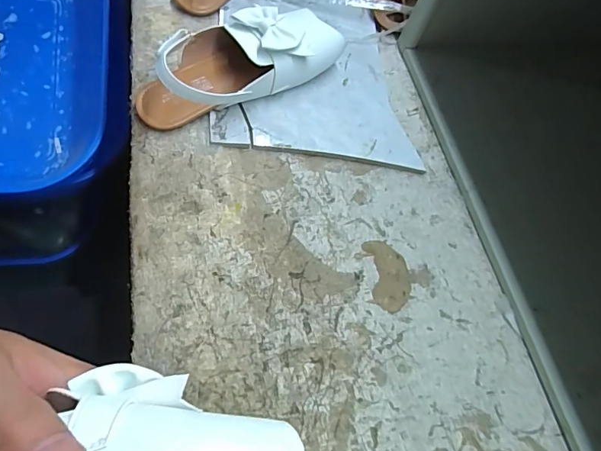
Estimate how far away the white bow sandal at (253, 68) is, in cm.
42.9
